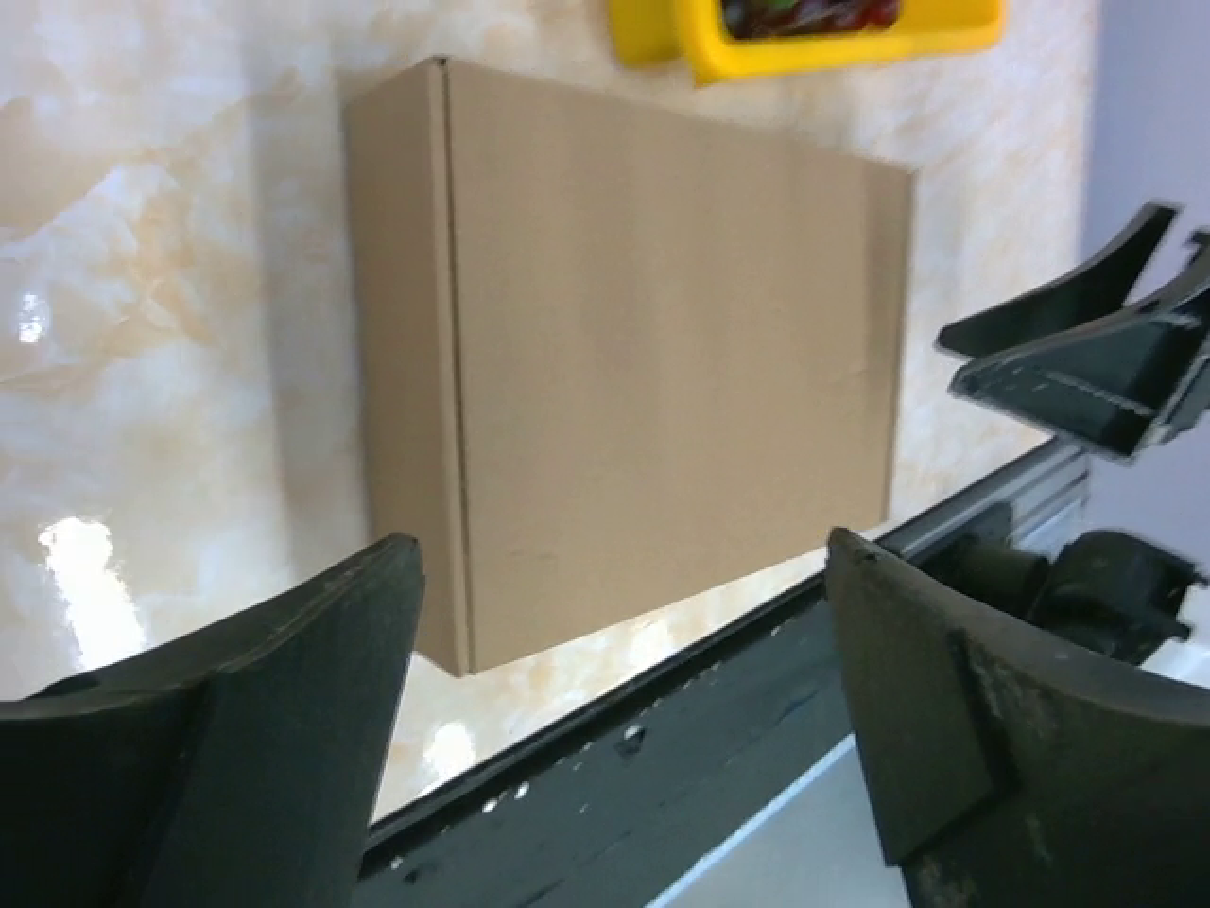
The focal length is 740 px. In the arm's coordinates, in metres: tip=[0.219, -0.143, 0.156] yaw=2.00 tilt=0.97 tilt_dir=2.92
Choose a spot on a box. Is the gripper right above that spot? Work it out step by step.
Box: pixel (632, 307)
Going straight down, the gripper lands at: (343, 461)
Gap right in the image ~ 0.079 m
Gap up in the image ~ 0.053 m
Image right, in the arm's axes = (cos(yaw), sin(yaw)) = (cos(2.00), sin(2.00)) = (-0.416, 0.909)
Image up, in the arm's axes = (-sin(yaw), cos(yaw)) = (-0.909, -0.416)
Move = gap right * image right + gap up * image up = 0.079 * (-0.416, 0.909) + 0.053 * (-0.909, -0.416) = (-0.081, 0.050) m
Target = tip + move = (0.219, -0.143) + (-0.081, 0.050) = (0.138, -0.093) m
Distance to move = sqrt((-0.081)**2 + 0.050**2) = 0.095 m
Lined up (within 0.02 m)? 0.095 >= 0.02, so no
